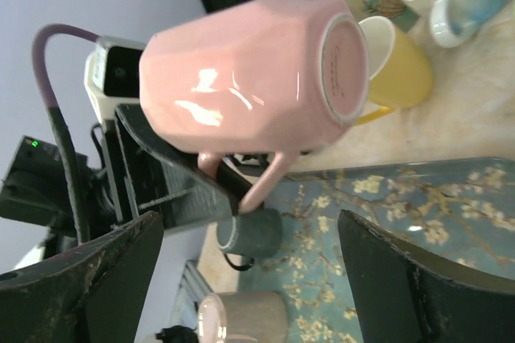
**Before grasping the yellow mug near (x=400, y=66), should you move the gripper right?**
yes

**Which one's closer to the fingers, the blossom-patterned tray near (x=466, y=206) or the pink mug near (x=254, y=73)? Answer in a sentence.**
The pink mug is the nearer one.

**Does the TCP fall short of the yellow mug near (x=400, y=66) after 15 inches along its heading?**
no

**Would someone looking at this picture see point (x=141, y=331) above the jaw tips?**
No.

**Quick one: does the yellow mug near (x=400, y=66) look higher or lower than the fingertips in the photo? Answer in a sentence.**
The yellow mug near (x=400, y=66) is higher in the photo.

